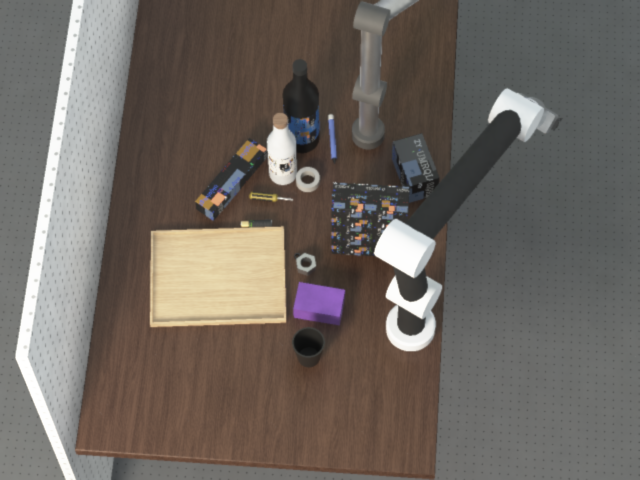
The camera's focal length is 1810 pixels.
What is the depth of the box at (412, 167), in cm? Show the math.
Actual size ≈ 7.7 cm
Edge pixels: (398, 173), (432, 160)
Size in the image = √((432 − 398)² + (173 − 160)²) = 36 px
Distance = focal length × actual size / size in the image = 1810 × 7.7 / 36 = 387.1 cm
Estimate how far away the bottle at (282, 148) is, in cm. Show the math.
Actual size ≈ 5.6 cm
Edge pixels: (268, 149), (295, 148)
Size in the image = √((295 − 268)² + (149 − 148)²) = 27 px
Distance = focal length × actual size / size in the image = 1810 × 5.6 / 27 = 375.4 cm
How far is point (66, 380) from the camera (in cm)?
359.0
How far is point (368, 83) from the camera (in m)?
3.711
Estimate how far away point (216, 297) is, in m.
3.778
